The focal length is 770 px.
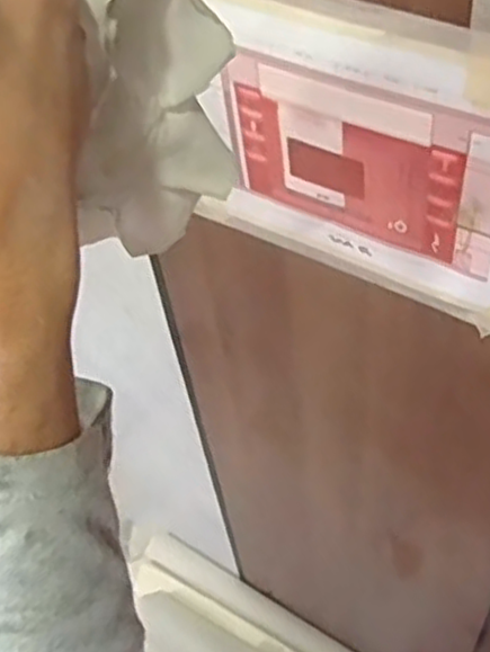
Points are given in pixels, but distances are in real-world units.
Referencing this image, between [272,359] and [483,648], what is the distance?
563 millimetres

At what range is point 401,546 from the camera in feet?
3.221

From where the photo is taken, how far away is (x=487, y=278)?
1.871 ft

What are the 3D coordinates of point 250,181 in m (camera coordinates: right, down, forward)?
(0.005, -0.122, 0.662)

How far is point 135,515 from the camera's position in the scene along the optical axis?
1683 millimetres

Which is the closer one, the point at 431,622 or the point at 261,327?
the point at 261,327

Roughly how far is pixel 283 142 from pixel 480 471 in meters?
0.389

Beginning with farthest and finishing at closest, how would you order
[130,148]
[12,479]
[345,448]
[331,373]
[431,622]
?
1. [431,622]
2. [345,448]
3. [331,373]
4. [130,148]
5. [12,479]

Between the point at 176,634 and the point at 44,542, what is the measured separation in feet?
4.341

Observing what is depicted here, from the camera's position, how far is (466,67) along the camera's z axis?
467 millimetres

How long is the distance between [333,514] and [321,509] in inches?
0.94

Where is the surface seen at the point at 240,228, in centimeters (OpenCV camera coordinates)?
(-0.3, -9.0, 71.6)

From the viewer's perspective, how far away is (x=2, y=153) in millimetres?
211

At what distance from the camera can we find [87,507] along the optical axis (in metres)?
0.267

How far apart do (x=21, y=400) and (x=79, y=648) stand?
0.325ft

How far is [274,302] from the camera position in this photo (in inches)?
30.50

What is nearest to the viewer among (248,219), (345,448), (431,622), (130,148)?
(130,148)

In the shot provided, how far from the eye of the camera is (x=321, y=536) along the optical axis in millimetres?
1166

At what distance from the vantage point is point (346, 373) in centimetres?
79.0

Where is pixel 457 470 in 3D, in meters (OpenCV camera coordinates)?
(0.221, 0.150, 0.780)

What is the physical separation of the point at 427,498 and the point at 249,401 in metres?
0.252

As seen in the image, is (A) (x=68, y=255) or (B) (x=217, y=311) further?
(B) (x=217, y=311)
